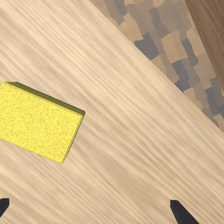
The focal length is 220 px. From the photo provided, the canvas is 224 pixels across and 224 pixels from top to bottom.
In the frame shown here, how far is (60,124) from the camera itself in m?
0.240

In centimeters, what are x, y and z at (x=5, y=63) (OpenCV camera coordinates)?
(-13.2, -6.0, 26.6)

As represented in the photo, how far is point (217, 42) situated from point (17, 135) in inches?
38.75

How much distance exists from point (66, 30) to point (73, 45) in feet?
0.066

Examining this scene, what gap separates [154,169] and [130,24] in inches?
7.46

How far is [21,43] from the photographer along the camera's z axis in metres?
0.263

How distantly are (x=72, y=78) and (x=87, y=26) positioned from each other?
6.6 cm

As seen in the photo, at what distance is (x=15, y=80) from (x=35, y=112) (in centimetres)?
6.2

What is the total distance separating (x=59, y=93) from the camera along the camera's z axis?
0.273 meters

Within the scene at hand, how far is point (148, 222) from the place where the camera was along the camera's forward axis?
0.989 feet

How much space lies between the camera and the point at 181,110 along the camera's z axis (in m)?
0.282

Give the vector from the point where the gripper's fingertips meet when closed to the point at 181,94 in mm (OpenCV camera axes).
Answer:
(103, -80, 142)

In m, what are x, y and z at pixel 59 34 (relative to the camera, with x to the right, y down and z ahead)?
(-0.065, -0.095, 0.264)

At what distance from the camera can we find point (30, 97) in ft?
0.771

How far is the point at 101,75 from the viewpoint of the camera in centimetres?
27.2

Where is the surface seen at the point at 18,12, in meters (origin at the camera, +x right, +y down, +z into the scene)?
(-0.113, -0.121, 0.258)

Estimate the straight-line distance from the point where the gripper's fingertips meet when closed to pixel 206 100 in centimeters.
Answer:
21.2

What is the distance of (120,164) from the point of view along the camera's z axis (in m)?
0.289

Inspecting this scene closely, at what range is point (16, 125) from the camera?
9.39 inches
